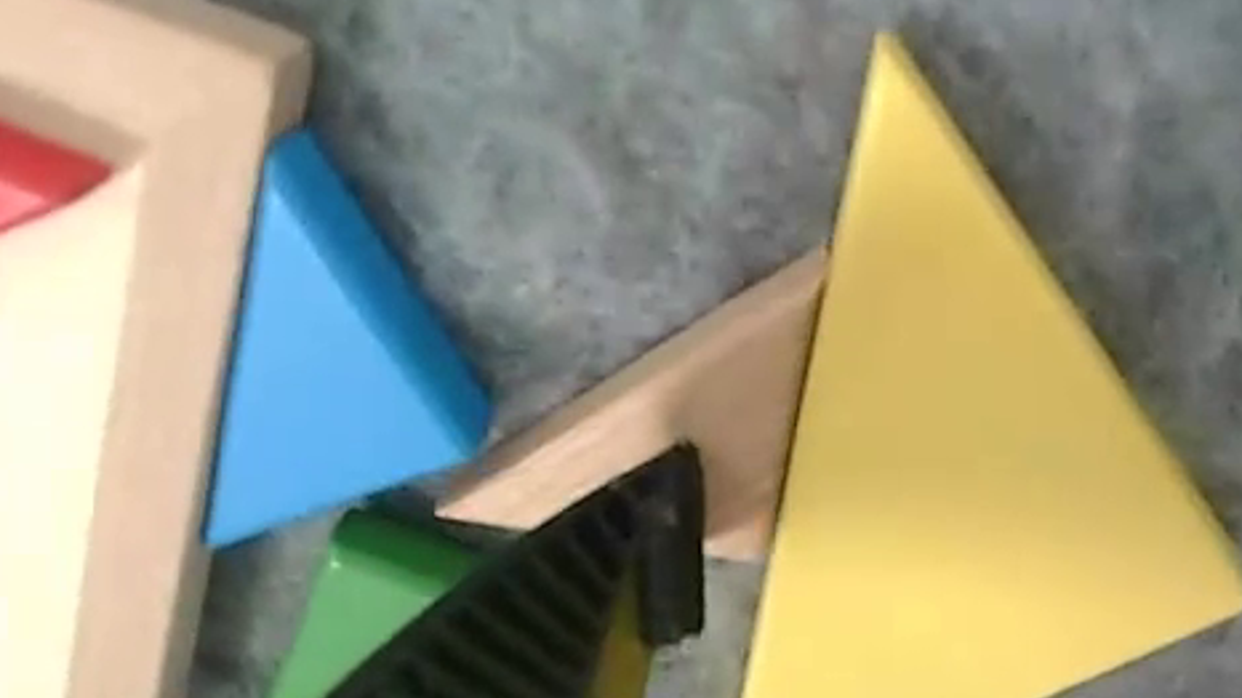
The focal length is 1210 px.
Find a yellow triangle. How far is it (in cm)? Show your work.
Position in the image: (963, 432)
Opposite edges: (791, 432), (1213, 514)
Span in pixels = sqrt((1213 - 791)^2 + (514 - 432)^2) = 430 px
Physical span ≈ 4.1 cm
Depth = focal length * physical span / span in pixels = 1210 * 4.1 / 430 = 11.5 cm
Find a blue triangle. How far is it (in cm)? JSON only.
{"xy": [326, 352], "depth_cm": 11.3}
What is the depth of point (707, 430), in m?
0.118
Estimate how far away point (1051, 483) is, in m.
0.114
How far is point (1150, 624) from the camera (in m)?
0.120
